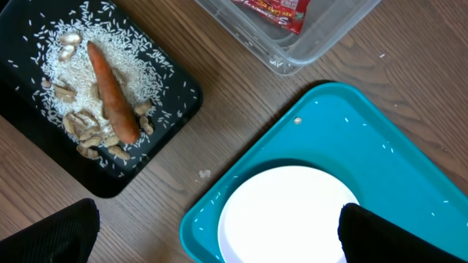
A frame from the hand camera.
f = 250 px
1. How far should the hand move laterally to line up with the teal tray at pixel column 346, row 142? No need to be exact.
Close to 16 centimeters to the right.
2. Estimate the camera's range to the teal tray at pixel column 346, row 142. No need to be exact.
The teal tray at pixel column 346, row 142 sits about 32 centimeters away.
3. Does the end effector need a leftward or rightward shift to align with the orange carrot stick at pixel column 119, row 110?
Looks like left.
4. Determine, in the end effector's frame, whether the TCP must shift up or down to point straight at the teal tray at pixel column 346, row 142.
For pointing at the teal tray at pixel column 346, row 142, the required vertical shift in the gripper's frame is down.
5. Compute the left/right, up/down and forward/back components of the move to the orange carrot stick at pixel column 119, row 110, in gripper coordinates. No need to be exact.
In the gripper's own frame, the offset from the fingertips to the orange carrot stick at pixel column 119, row 110 is 12 centimeters to the left, 5 centimeters down and 21 centimeters forward.
